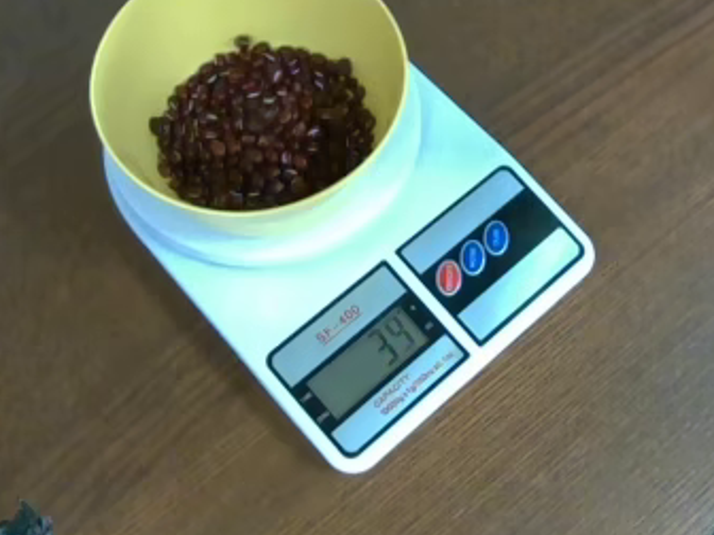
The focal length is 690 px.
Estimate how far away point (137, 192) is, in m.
0.28
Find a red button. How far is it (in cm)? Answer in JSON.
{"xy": [449, 270], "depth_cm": 30.3}
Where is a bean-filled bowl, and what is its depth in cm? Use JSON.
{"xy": [249, 64], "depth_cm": 30.3}
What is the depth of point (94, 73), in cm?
25.4
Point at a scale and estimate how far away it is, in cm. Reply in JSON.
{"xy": [368, 311], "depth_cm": 29.6}
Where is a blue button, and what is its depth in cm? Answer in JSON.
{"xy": [496, 232], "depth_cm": 30.9}
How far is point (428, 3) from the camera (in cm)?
37.5
